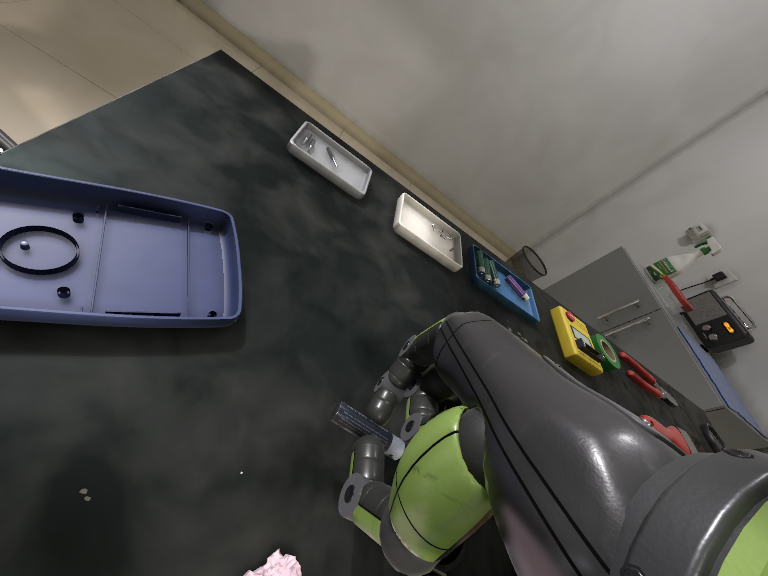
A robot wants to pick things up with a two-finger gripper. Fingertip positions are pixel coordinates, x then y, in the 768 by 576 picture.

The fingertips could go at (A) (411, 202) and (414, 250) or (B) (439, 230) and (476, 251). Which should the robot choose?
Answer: A

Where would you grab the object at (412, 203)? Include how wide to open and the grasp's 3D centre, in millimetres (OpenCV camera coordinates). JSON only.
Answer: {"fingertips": [[422, 229], [462, 274]], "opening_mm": 75, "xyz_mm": [73, -45, 394]}

